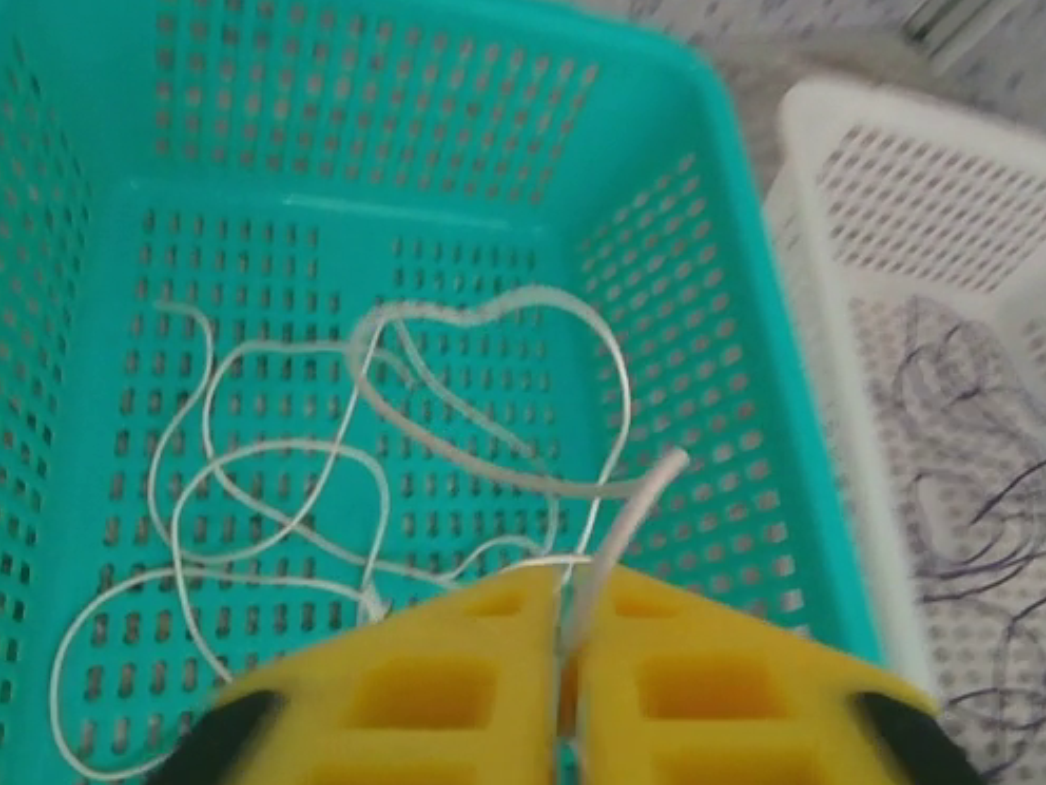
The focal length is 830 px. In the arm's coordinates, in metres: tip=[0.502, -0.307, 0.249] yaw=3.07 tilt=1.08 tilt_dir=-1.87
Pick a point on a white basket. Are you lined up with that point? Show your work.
White basket: at (926, 218)
Going straight down, the gripper lands at: (304, 759)
Offset right in the picture ≈ 0.273 m
Offset up in the picture ≈ 0.257 m
Picture right, in the arm's axes = (cos(yaw), sin(yaw)) = (cos(3.07), sin(3.07)) = (-0.997, 0.072)
Picture up, in the arm's axes = (-sin(yaw), cos(yaw)) = (-0.072, -0.997)
Move = offset right · picture right + offset up · picture up = 0.273 · (-0.997, 0.072) + 0.257 · (-0.072, -0.997) = (-0.291, -0.237) m
Target = tip + move = (0.502, -0.307) + (-0.291, -0.237) = (0.211, -0.544) m
Length of the move = √((-0.291)² + (-0.237)²) = 0.375 m
Lined up (within 0.02 m)? 0.375 ≥ 0.02, so no
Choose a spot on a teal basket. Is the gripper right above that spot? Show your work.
Teal basket: at (264, 129)
Going straight down, the gripper lands at: (304, 759)
Offset right in the picture ≈ -0.056 m
Offset up in the picture ≈ 0.213 m
Picture right, in the arm's axes = (cos(yaw), sin(yaw)) = (cos(3.07), sin(3.07)) = (-0.997, 0.072)
Picture up, in the arm's axes = (-sin(yaw), cos(yaw)) = (-0.072, -0.997)
Move = offset right · picture right + offset up · picture up = -0.056 · (-0.997, 0.072) + 0.213 · (-0.072, -0.997) = (0.040, -0.216) m
Target = tip + move = (0.502, -0.307) + (0.040, -0.216) = (0.542, -0.523) m
Length of the move = √(0.040² + (-0.216)²) = 0.220 m
Lined up (within 0.02 m)? 0.220 ≥ 0.02, so no
